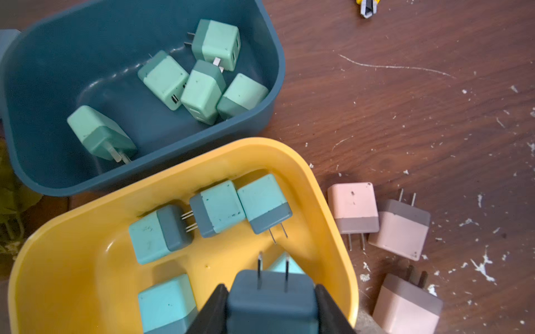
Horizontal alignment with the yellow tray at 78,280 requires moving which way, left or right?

left

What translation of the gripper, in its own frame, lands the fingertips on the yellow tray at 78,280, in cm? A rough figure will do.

18 centimetres left, 7 centimetres down, 6 centimetres forward

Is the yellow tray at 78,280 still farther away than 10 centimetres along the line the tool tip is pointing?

nope

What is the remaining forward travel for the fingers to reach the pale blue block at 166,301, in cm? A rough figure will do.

4 centimetres

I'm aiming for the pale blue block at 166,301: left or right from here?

left

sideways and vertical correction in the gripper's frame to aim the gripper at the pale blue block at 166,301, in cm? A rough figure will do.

9 centimetres left, 8 centimetres down

